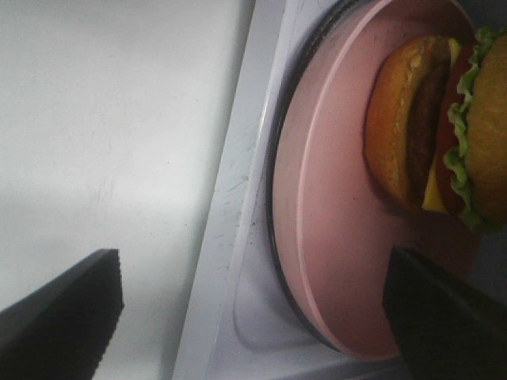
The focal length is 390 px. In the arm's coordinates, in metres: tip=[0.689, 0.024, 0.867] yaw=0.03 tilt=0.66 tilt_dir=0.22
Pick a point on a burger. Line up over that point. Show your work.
Burger: at (436, 130)
Going straight down, the gripper lands at: (119, 191)
Error right in the picture ≈ 0.134 m
Error up in the picture ≈ 0.032 m
Picture right, in the arm's axes = (cos(yaw), sin(yaw)) = (cos(0.03), sin(0.03)) = (1.000, 0.030)
Picture up, in the arm's axes = (-sin(yaw), cos(yaw)) = (-0.030, 1.000)
Move = error right × picture right + error up × picture up = 0.134 × (1.000, 0.030) + 0.032 × (-0.030, 1.000) = (0.133, 0.036) m
New position = tip + move = (0.689, 0.024) + (0.133, 0.036) = (0.822, 0.060) m
Length of the move = √(0.133² + 0.036²) = 0.138 m
Lined up to begin with (within 0.02 m)? 0.138 ≥ 0.02, so no
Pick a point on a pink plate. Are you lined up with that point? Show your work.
Pink plate: at (338, 227)
Going straight down, the gripper lands at: (119, 191)
Error right in the picture ≈ 0.110 m
Error up in the picture ≈ -0.029 m
Picture right, in the arm's axes = (cos(yaw), sin(yaw)) = (cos(0.03), sin(0.03)) = (1.000, 0.030)
Picture up, in the arm's axes = (-sin(yaw), cos(yaw)) = (-0.030, 1.000)
Move = error right × picture right + error up × picture up = 0.110 × (1.000, 0.030) + (-0.029) × (-0.030, 1.000) = (0.111, -0.026) m
New position = tip + move = (0.689, 0.024) + (0.111, -0.026) = (0.800, -0.002) m
Length of the move = √(0.111² + (-0.026)²) = 0.114 m
Lined up (within 0.02 m)? 0.114 ≥ 0.02, so no
